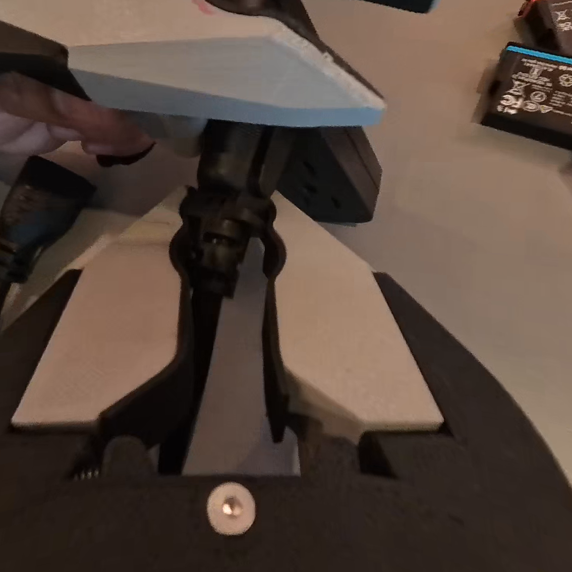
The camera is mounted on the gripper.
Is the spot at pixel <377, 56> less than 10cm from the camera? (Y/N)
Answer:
N.
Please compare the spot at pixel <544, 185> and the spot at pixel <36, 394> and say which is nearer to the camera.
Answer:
The spot at pixel <36, 394>.
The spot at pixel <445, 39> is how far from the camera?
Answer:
Approximately 21cm.
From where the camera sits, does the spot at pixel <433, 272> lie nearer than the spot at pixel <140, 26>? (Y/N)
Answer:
N.
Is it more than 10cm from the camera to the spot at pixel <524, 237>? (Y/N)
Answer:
Y.
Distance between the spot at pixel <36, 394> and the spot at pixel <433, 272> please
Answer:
Approximately 16cm.
